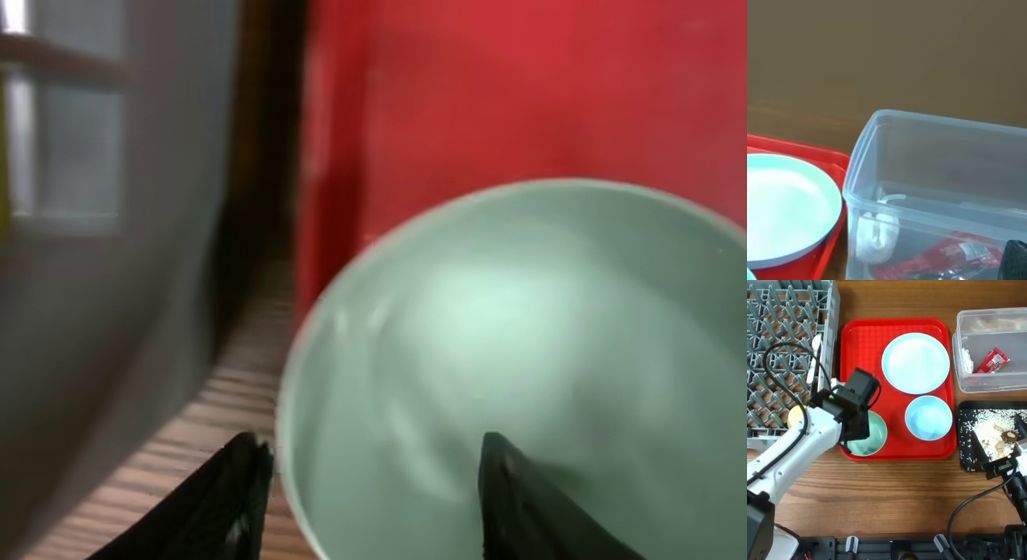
Camera distance of the red wrapper near (944, 258)? Report lengths in inches. Leave out the unit.

12.8

What's the straight distance from the red wrapper near (944, 258) over to the pale blue plate near (752, 206)? Report lengths in inches. Leave out the unit.

8.1

Is the pale blue plate near (752, 206) nearer to the camera than the spot at pixel (856, 13), or the other way round?

pale blue plate near (752, 206)

From this vantage point, how far off is the spot at pixel (992, 133)? Report lengths in inches. Leave out the unit.

16.6

Give the depth of the spot at pixel (980, 152) relative to the camera. Report lengths in inches. Leave out the unit.

17.1

How far is the spot at pixel (920, 232) from where the picture was taken? Report lengths in inches. Leave out the unit.

11.4

Please report the distance between the lens and the spot at pixel (895, 250). Report lengths in inches. Leave out the unit.

12.5

What distance is there between the spot at pixel (920, 232) and the spot at pixel (920, 178)? Report lengths in inches. Leave out the unit.

6.7

